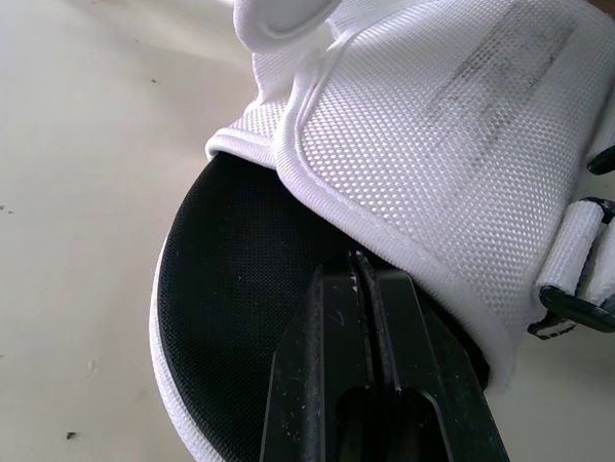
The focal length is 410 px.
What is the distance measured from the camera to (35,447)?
83 mm

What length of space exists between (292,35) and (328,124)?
28mm

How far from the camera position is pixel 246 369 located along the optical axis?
84mm

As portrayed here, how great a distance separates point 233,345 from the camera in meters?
0.087

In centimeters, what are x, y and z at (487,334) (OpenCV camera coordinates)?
(3.6, 2.1, 7.9)

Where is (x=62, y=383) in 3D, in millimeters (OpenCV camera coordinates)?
(-55, 34, 90)

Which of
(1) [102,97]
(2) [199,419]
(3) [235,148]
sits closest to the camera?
(2) [199,419]

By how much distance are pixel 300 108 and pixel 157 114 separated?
71mm

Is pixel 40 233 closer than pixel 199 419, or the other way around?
pixel 199 419

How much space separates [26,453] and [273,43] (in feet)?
0.353

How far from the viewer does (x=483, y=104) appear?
0.098 metres

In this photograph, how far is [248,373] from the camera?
8.4cm

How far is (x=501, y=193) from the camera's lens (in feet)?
0.286

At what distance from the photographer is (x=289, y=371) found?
61 millimetres

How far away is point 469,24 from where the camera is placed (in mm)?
110

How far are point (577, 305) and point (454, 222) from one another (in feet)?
0.096

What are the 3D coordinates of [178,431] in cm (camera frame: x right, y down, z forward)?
(-2.6, 4.0, 8.0)

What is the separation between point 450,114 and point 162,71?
12.0 centimetres

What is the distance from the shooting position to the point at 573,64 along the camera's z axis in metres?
0.106

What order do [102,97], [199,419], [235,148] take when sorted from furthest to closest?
[102,97]
[235,148]
[199,419]

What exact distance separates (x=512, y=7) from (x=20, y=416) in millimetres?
160

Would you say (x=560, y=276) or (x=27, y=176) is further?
(x=27, y=176)
